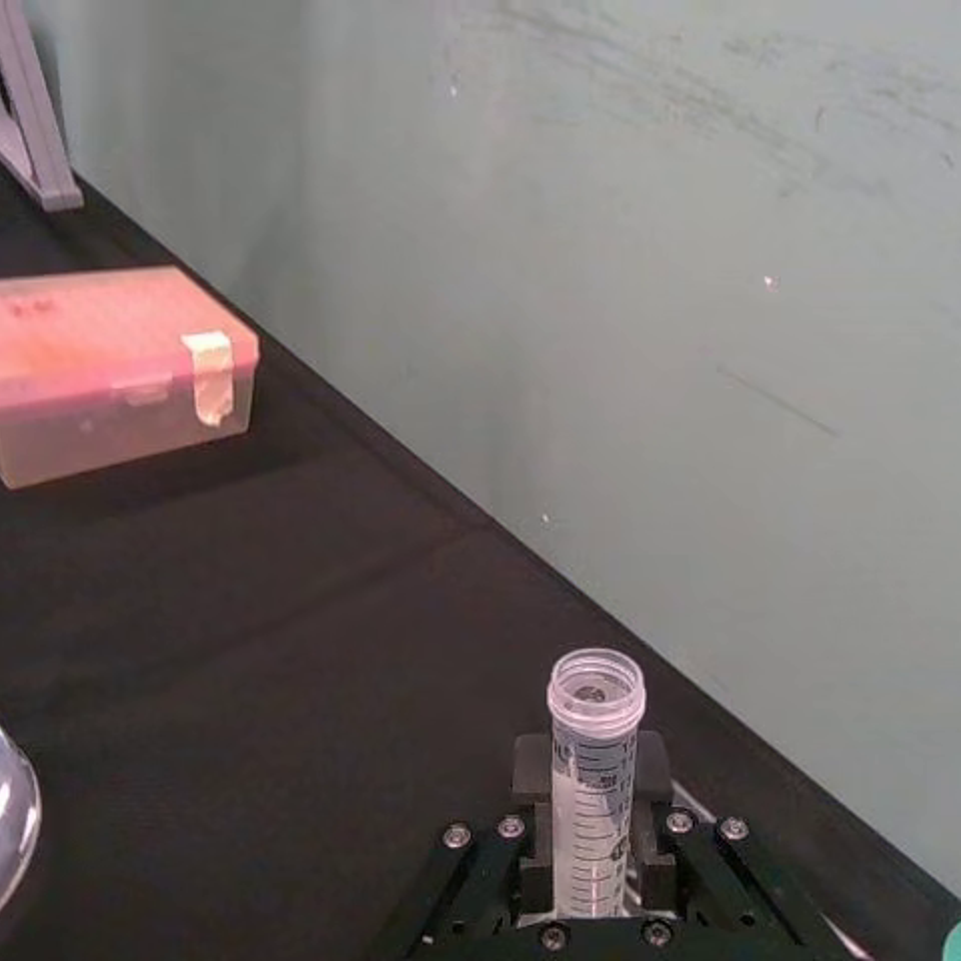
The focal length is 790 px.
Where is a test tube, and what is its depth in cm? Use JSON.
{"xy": [595, 769], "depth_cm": 14.5}
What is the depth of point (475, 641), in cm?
33.4
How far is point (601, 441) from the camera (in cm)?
82.3
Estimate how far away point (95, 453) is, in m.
0.349
